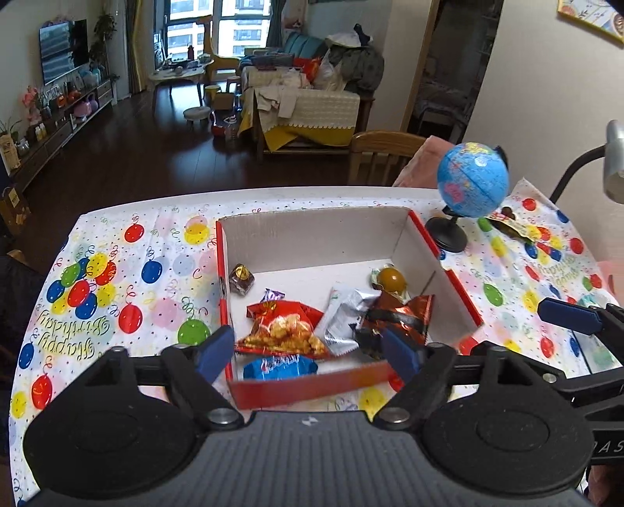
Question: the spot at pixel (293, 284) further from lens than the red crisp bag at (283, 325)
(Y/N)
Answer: Y

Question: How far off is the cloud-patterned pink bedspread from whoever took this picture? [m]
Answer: This photo doesn't show any cloud-patterned pink bedspread.

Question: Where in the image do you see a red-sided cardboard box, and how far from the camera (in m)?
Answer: (308, 386), 0.248 m

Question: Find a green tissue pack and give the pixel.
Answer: I don't see a green tissue pack.

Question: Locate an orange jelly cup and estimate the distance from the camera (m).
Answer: (391, 278), 0.411 m

